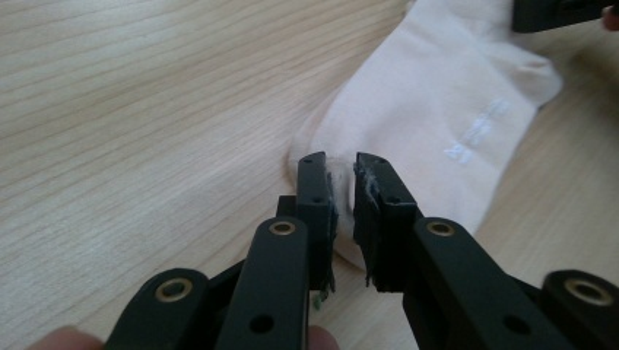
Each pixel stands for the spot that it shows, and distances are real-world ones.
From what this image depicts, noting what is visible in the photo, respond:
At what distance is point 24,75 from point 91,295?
82 mm

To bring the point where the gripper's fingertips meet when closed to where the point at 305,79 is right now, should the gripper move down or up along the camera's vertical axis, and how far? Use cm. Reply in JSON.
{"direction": "up", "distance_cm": 5.2}

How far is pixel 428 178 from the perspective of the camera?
0.13m

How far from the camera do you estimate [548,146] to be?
0.18 meters

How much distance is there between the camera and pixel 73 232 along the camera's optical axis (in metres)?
0.10

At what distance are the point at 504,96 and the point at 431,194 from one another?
88 mm

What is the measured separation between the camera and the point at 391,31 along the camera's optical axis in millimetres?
176

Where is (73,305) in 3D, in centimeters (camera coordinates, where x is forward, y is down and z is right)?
(9.2, 3.8, -6.9)

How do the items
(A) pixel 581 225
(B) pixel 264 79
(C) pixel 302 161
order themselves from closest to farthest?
(C) pixel 302 161 < (B) pixel 264 79 < (A) pixel 581 225

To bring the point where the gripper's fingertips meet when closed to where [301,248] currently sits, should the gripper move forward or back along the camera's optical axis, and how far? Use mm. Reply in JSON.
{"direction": "back", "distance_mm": 48}

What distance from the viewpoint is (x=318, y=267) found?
80 millimetres

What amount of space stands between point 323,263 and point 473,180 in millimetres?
93

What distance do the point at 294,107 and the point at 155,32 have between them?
6.6cm

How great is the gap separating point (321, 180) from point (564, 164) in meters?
0.17

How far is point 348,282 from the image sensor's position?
11.7 centimetres

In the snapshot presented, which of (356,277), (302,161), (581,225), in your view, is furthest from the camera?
(581,225)

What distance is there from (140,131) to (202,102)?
0.03 m

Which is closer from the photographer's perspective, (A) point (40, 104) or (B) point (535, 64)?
(A) point (40, 104)

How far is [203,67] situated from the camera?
134mm

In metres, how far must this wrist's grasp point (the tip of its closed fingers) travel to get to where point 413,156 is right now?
0.04

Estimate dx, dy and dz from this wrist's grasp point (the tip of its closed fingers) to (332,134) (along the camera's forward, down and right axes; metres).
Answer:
(0.002, -0.022, -0.001)

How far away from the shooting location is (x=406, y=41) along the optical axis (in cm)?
16.1

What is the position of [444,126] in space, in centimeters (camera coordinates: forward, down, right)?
(14.7, -2.3, 6.3)

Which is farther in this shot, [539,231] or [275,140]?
[539,231]

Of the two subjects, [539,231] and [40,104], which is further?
[539,231]

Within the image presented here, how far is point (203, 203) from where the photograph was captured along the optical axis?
0.371 ft

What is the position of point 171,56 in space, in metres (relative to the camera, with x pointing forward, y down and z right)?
(0.131, -0.050, -0.058)
